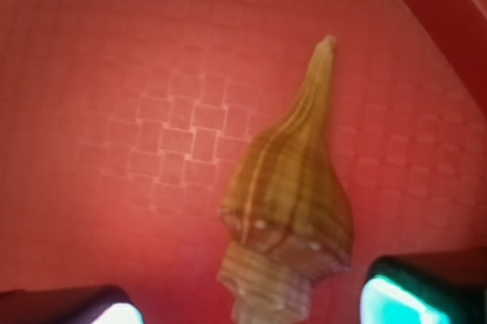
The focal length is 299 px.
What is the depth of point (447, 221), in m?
0.088
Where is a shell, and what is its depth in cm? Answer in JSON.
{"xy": [287, 212], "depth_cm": 5.8}
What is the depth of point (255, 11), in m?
0.086
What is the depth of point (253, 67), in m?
0.086
